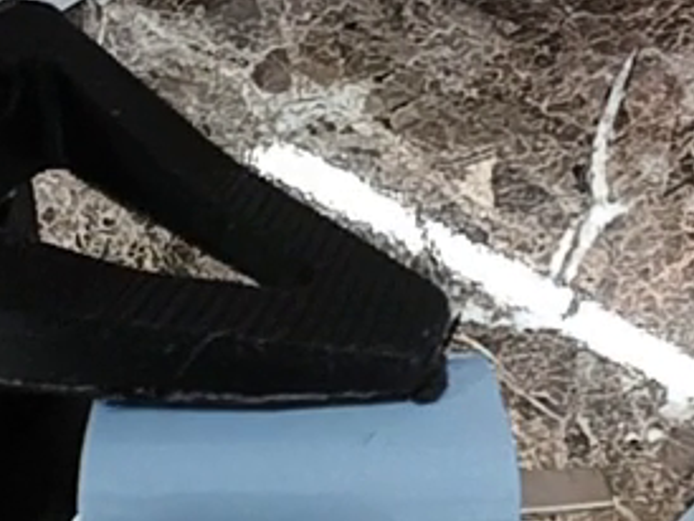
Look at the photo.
the spot at column 267, row 115 z-depth - 30 cm.
the spot at column 588, row 211 z distance from camera - 25 cm.
the spot at column 145, row 140 depth from viewpoint - 10 cm.
the spot at column 219, row 132 camera depth - 32 cm.
closer to camera (the spot at column 18, row 82 vs the spot at column 122, row 410) - The spot at column 122, row 410.
direct distance the spot at column 145, row 140–the spot at column 122, row 410 - 4 cm.
distance from camera to the spot at column 669, row 284 - 24 cm.
